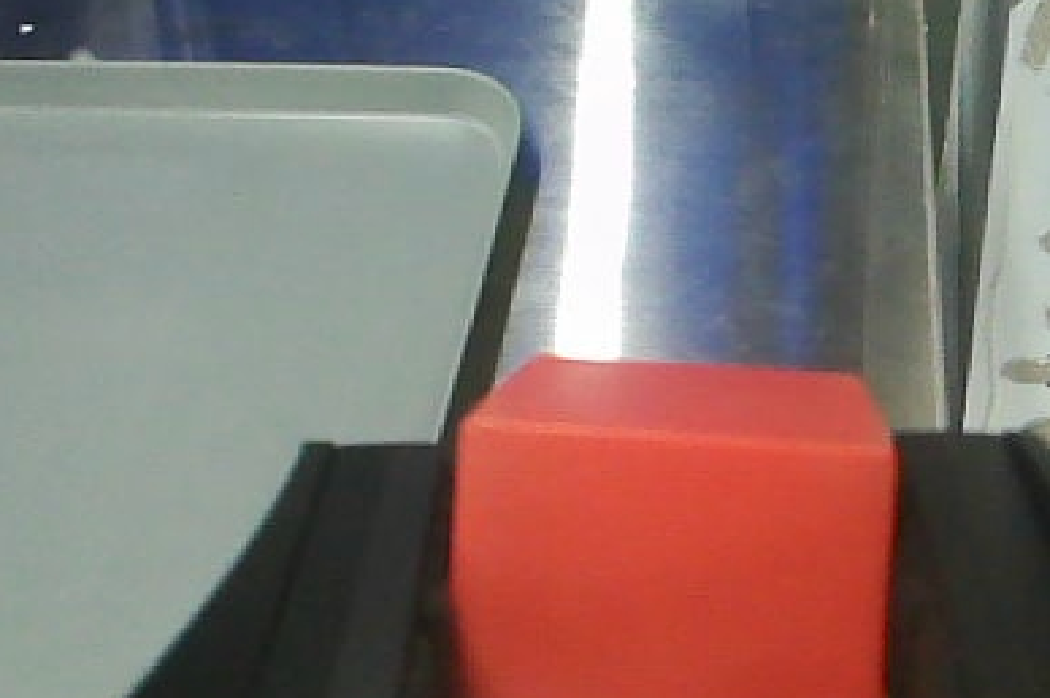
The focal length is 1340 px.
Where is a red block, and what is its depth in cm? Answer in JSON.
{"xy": [675, 528], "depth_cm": 9.8}
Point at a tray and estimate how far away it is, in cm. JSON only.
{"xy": [104, 285], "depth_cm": 41.3}
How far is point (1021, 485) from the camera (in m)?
0.104
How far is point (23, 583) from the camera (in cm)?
34.0
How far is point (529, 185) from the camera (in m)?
0.442
